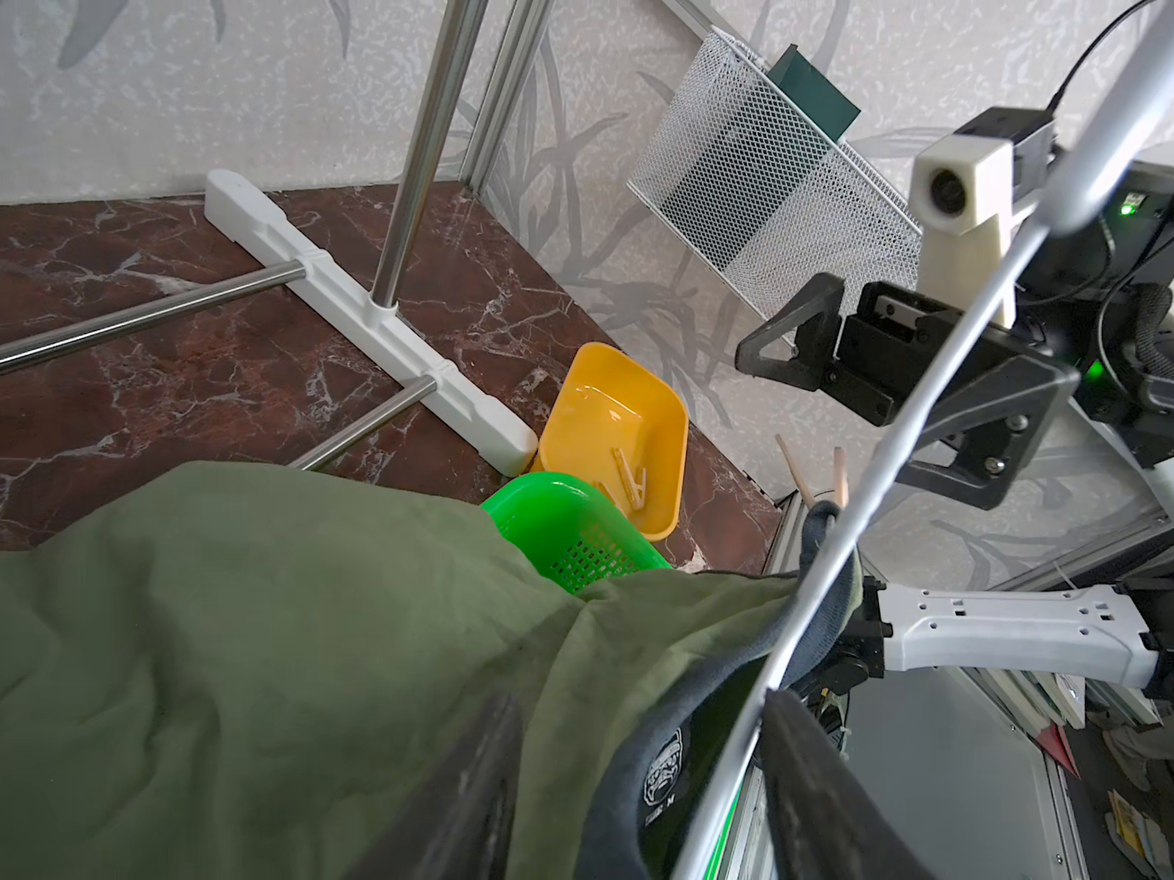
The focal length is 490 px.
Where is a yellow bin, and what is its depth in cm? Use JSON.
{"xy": [615, 432], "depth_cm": 63.7}
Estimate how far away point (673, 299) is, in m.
0.776
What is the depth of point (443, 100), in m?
0.355
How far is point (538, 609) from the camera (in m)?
0.304
